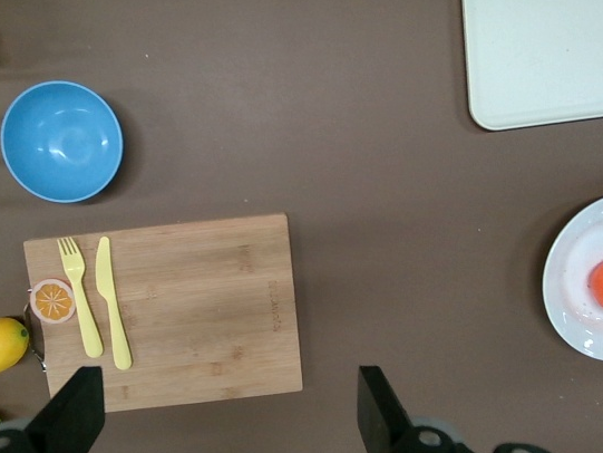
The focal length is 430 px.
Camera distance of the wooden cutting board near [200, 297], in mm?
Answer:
549 mm.
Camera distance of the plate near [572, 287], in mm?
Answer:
570 mm.
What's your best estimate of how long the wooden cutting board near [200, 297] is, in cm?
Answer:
34.1 cm.
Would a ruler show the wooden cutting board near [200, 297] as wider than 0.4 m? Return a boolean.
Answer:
False
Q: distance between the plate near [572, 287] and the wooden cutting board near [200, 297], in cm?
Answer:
49.3 cm.
